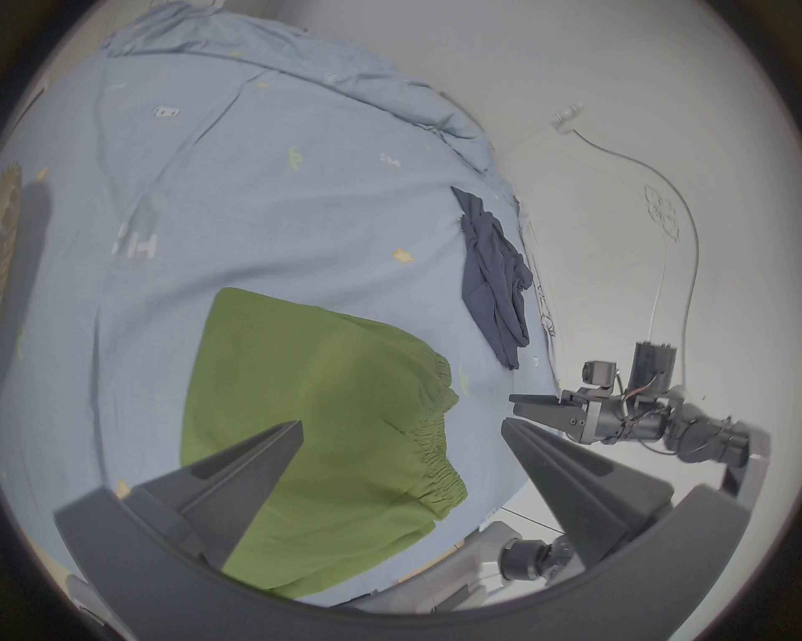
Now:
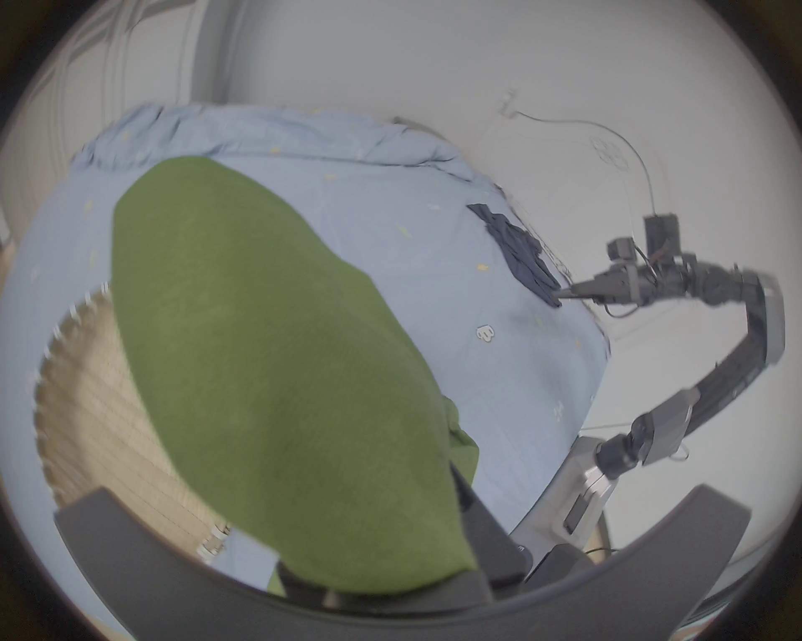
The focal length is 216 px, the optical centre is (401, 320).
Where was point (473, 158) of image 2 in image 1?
[503, 162]
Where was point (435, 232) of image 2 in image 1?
[353, 181]
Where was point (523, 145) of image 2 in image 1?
[564, 165]
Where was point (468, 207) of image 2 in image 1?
[451, 188]
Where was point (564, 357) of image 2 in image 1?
[479, 447]
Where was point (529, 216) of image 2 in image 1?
[536, 246]
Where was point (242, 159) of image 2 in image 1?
[196, 58]
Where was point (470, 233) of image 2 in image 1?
[425, 212]
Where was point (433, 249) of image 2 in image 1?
[322, 197]
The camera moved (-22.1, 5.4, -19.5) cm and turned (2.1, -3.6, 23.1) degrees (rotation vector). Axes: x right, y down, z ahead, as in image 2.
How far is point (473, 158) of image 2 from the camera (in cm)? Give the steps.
Match in image 1: (503, 162)
Lens distortion: too large to triangulate
Depth ≈ 114.2 cm
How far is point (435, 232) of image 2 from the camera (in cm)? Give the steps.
Match in image 1: (353, 181)
Lens distortion: too large to triangulate
Depth ≈ 51.3 cm
